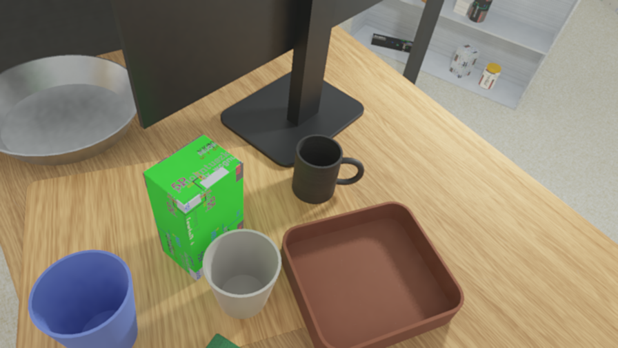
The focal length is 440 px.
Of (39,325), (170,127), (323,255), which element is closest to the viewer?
(39,325)

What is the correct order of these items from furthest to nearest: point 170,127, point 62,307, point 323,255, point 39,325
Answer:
point 170,127
point 323,255
point 62,307
point 39,325

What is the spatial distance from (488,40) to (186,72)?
5.928ft

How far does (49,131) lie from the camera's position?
680mm

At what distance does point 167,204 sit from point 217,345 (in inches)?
6.28

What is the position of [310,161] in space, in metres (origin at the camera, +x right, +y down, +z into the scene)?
(0.003, -0.019, 0.667)

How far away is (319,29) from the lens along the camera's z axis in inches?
24.60

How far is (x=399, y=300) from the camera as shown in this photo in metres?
0.56

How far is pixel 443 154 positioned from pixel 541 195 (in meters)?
0.17

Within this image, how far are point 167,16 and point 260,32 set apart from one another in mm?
150

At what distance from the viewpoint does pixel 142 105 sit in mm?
484

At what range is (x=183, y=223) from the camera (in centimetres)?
45.9

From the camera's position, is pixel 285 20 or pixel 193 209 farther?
pixel 285 20

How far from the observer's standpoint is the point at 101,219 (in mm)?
589

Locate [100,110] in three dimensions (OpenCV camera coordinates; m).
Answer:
(-0.344, -0.105, 0.724)

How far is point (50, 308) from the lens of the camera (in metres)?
0.43

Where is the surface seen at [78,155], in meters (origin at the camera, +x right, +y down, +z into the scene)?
(-0.329, -0.026, 0.627)

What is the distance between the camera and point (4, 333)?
1.08 m

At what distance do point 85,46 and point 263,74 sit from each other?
0.40m

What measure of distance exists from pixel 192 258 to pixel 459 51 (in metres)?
1.78

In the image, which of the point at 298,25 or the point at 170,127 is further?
the point at 170,127

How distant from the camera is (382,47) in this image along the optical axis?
2114 mm

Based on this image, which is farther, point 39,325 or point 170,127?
point 170,127
